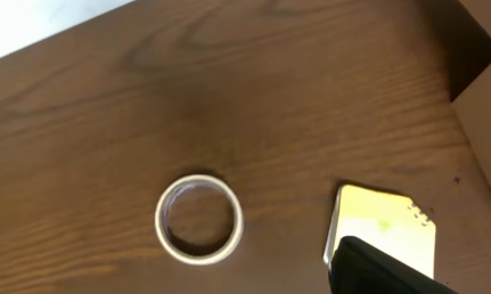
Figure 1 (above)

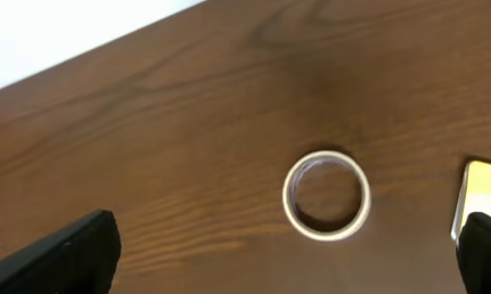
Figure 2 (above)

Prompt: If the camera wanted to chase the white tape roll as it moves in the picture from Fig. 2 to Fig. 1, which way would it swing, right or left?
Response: Left.

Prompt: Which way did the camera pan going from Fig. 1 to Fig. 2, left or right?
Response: Left.

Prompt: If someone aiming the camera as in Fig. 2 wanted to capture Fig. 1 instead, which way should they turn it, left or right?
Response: Right.

